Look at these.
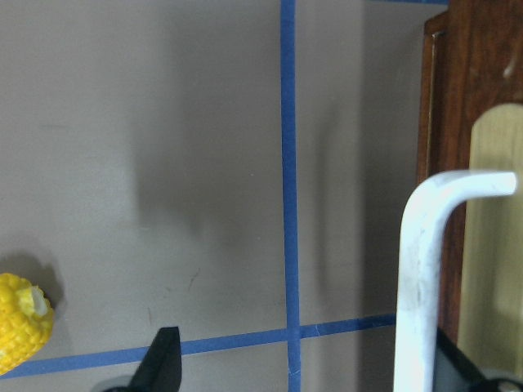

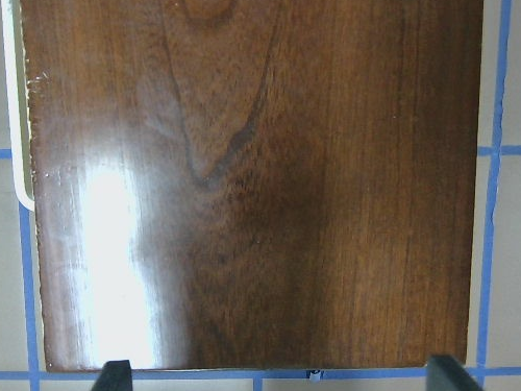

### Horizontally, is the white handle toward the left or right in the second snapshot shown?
Left.

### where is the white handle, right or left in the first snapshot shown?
Right.

